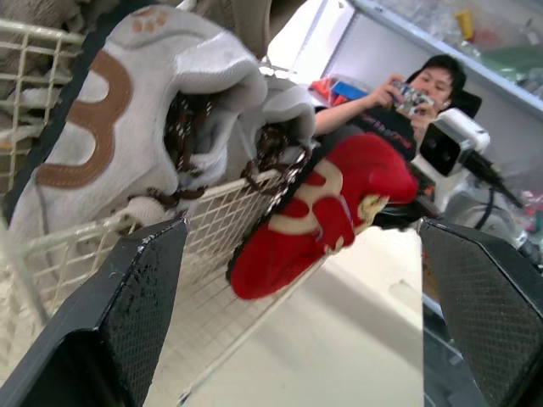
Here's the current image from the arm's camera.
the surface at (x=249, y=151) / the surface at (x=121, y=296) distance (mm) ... 167
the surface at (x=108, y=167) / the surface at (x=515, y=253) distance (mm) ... 138
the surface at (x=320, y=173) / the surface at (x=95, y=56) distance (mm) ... 156
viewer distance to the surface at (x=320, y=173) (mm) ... 244
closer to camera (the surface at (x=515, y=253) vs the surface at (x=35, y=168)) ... surface at (x=515, y=253)
